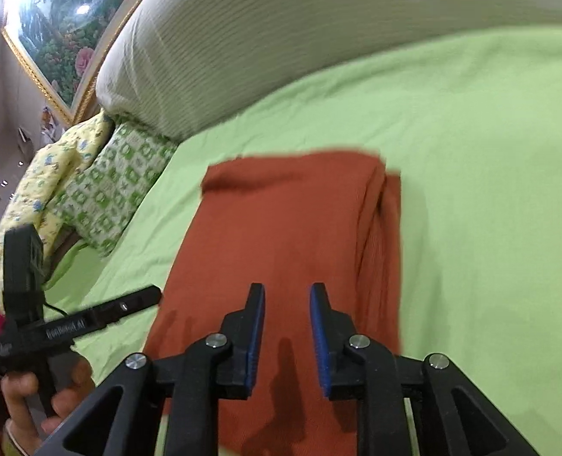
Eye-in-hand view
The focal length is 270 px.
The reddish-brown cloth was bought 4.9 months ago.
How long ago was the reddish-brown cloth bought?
The reddish-brown cloth was bought 4.9 months ago.
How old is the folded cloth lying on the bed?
I can't tell how old the cloth is from the photo.
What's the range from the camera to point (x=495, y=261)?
Around 13 cm
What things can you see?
Folded reddish-brown cloth, green sheet, cushions, framed picture, black gripper, a hand
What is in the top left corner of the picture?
It's part of a picture in a gold-coloured frame.
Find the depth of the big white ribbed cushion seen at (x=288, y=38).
Around 35 cm
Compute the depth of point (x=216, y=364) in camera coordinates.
Around 7 cm
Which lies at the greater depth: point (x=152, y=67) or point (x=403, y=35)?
Point (x=152, y=67)
